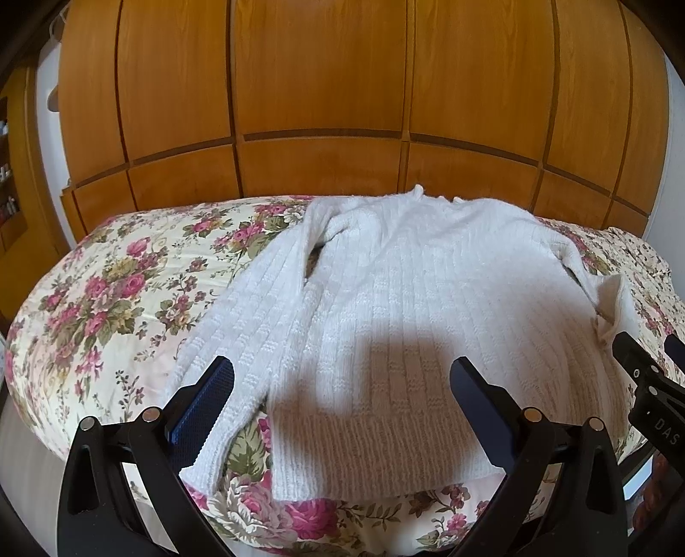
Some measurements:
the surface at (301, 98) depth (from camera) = 0.46 m.
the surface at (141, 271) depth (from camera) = 0.34 m.
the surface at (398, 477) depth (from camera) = 0.14 m.
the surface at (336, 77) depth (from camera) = 0.43 m.
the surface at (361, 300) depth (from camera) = 0.26 m.
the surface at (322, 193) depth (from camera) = 0.61 m.
